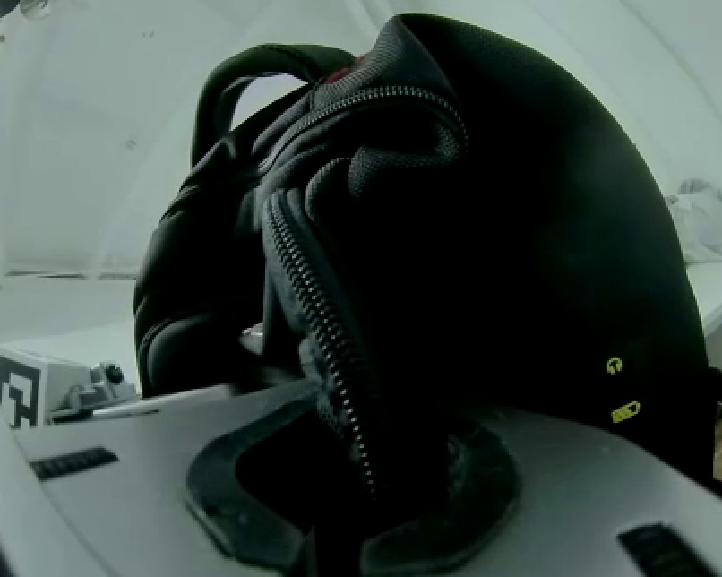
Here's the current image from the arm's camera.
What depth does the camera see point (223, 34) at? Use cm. ~144.9 centimeters
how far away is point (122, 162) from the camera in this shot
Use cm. ~203.4 centimeters
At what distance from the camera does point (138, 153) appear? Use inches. ~81.1 inches
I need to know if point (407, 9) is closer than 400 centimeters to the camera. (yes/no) yes
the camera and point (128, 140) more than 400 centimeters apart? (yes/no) no
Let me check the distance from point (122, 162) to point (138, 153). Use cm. ~20.4 centimeters
